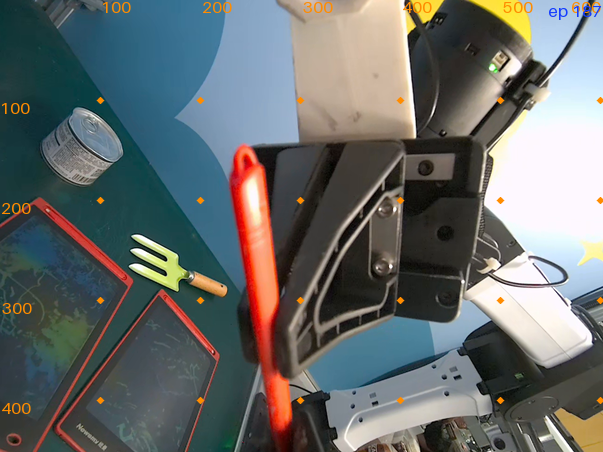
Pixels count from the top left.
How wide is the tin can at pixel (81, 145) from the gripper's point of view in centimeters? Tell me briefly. The span of the tin can at pixel (81, 145) from edge to edge is 8.9 cm.
